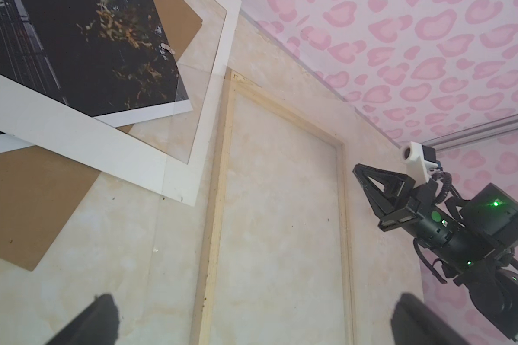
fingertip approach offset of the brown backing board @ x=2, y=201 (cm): 15.9
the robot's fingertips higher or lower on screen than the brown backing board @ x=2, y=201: lower
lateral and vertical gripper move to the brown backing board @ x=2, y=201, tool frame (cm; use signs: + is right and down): -22.8, 7.6
